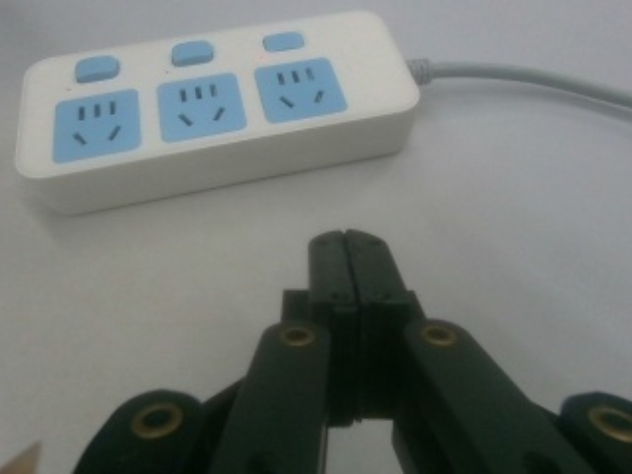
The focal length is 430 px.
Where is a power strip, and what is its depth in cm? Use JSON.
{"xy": [158, 119], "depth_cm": 17.5}
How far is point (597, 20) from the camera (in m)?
0.254
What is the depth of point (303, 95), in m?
0.181
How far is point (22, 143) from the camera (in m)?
0.170
